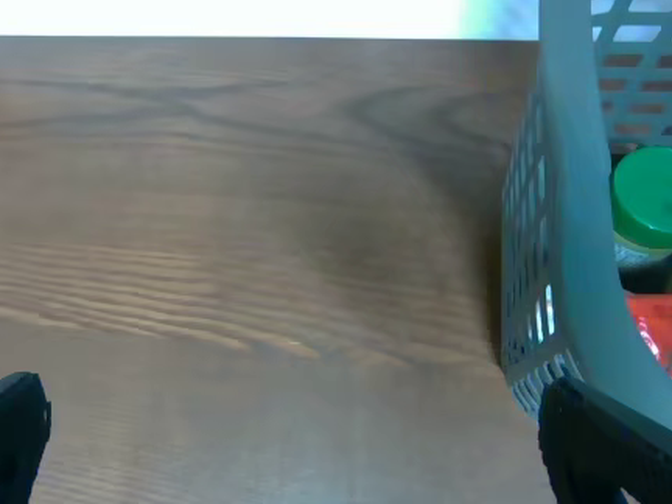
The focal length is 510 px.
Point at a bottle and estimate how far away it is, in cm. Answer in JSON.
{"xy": [666, 192], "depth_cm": 32.8}
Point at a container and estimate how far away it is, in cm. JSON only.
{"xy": [638, 83], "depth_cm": 35.0}
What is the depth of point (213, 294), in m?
0.459
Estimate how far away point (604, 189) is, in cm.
16.0
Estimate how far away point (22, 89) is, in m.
0.599
